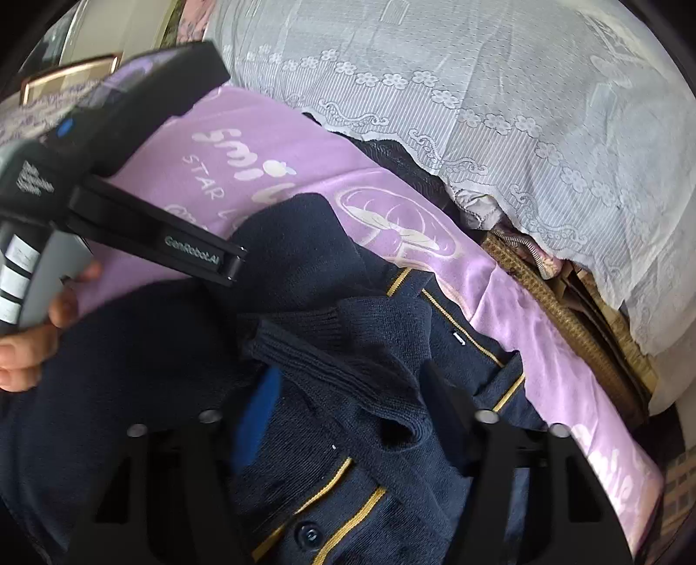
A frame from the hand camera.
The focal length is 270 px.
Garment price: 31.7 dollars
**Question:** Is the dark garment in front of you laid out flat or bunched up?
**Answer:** Bunched up

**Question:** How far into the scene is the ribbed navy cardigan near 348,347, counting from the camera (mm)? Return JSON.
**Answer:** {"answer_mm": 131}

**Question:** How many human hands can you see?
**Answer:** You can see one human hand.

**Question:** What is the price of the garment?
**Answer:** 31.7 dollars

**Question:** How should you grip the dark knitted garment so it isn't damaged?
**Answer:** Gently, without snagging the knit

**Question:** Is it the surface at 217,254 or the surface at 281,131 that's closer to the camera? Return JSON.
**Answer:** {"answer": "surface at 217,254"}

